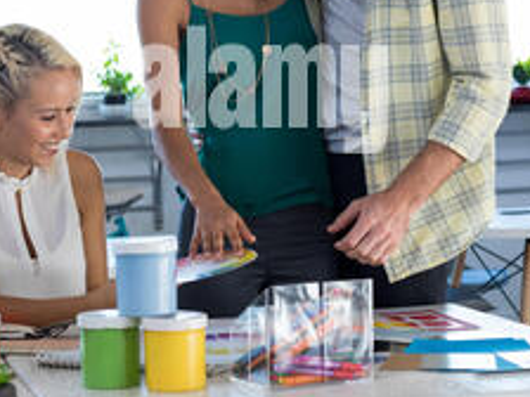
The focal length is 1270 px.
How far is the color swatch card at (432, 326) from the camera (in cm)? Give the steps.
Edges: (375, 332), (477, 326)
True span: about 14.6 cm
Span in the image = sqrt((477 - 375)^2 + (332 - 326)^2) = 102 px
Depth = focal length * true span / span in the image = 1270 * 14.6 / 102 = 181.8 cm
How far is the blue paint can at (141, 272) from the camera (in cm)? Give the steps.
Edges: (145, 236), (145, 317)
True span: about 9.4 cm
Span in the image = 317 - 236 = 81 px
Depth = focal length * true span / span in the image = 1270 * 9.4 / 81 = 147.4 cm
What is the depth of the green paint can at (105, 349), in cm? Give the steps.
Edges: (109, 309), (109, 390)
True span: about 9.2 cm
Span in the image = 390 - 309 = 81 px
Depth = focal length * true span / span in the image = 1270 * 9.2 / 81 = 144.2 cm
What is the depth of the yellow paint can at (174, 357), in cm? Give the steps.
Edges: (178, 311), (178, 393)
True span: about 9.1 cm
Span in the image = 393 - 311 = 82 px
Depth = focal length * true span / span in the image = 1270 * 9.1 / 82 = 140.9 cm
